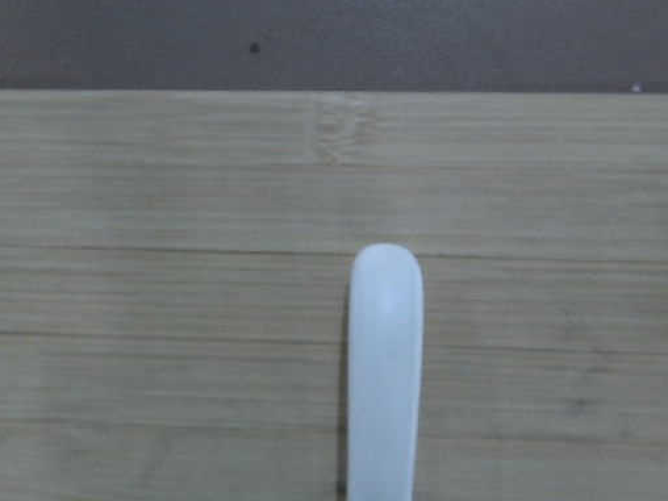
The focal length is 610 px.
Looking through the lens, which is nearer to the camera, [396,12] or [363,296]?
[363,296]

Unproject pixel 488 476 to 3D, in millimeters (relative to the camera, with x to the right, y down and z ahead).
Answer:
(39, 57, 153)

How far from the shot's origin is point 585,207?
15.4cm

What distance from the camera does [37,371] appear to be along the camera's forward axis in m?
0.15

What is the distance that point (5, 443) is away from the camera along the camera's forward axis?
0.15 metres

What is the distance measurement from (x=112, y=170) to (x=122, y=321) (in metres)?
0.04

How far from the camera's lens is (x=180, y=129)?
6.16 inches

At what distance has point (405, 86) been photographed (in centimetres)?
17.1

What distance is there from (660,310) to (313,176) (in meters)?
0.09

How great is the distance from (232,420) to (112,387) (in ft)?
0.10

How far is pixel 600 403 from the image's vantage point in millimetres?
153

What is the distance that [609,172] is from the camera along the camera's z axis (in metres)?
0.15

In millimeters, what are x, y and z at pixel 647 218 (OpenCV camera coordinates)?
(78, -8, 154)

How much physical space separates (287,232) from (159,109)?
4.6cm

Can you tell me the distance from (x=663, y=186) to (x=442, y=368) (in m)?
0.07

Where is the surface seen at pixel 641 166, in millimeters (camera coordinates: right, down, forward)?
(77, -21, 154)

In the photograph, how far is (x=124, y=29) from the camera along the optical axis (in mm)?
173

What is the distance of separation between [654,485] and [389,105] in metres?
0.12

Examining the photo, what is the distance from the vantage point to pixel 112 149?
0.513 ft
